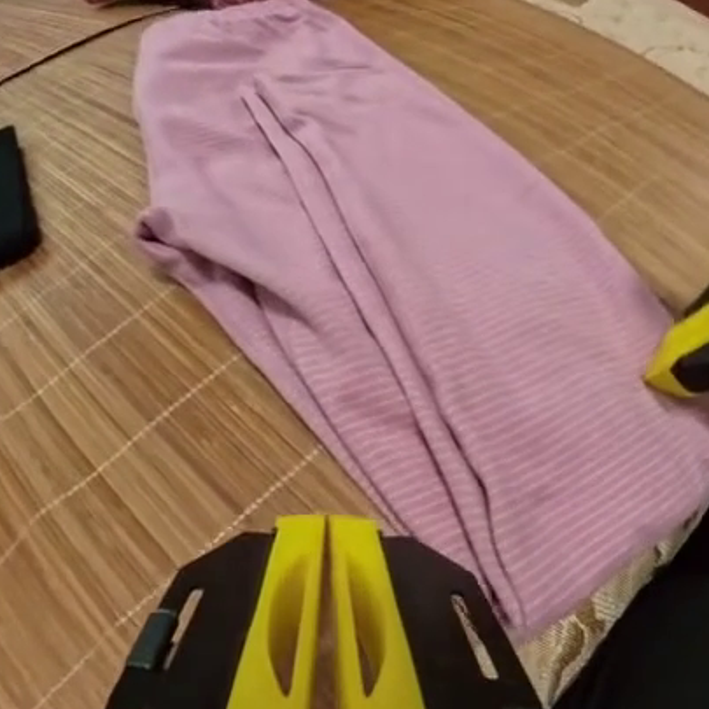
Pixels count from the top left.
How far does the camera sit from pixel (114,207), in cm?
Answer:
About 42.7 cm.
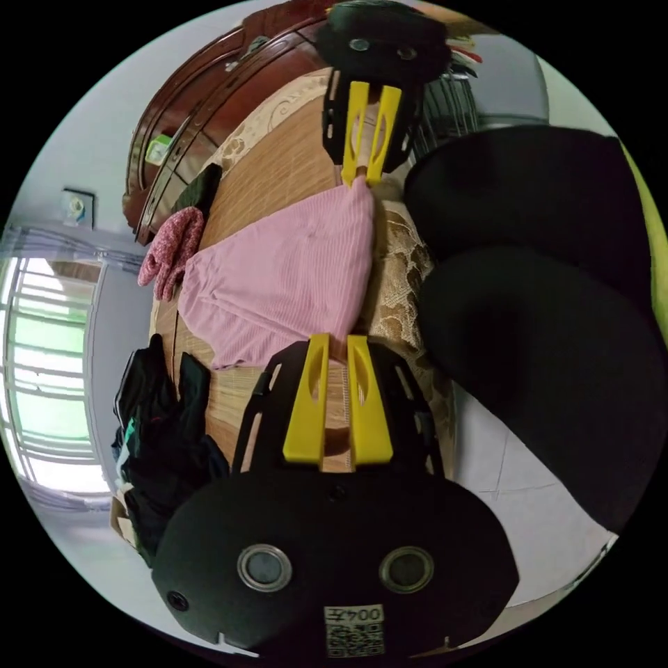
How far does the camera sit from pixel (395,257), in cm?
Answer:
About 25.7 cm.
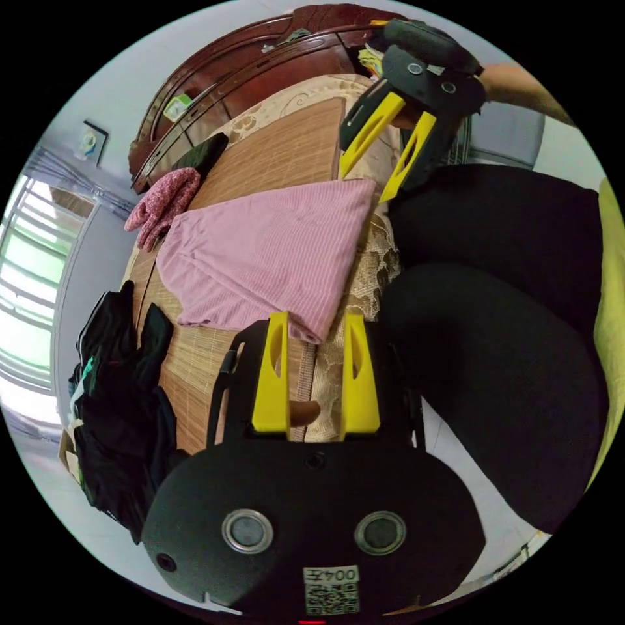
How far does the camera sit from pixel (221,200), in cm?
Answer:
About 50.7 cm.
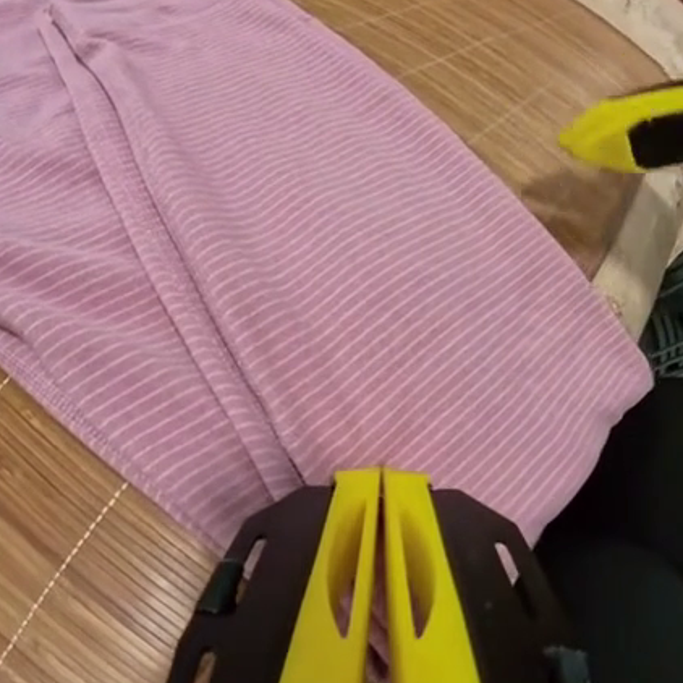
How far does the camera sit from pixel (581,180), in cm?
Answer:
About 39.6 cm.
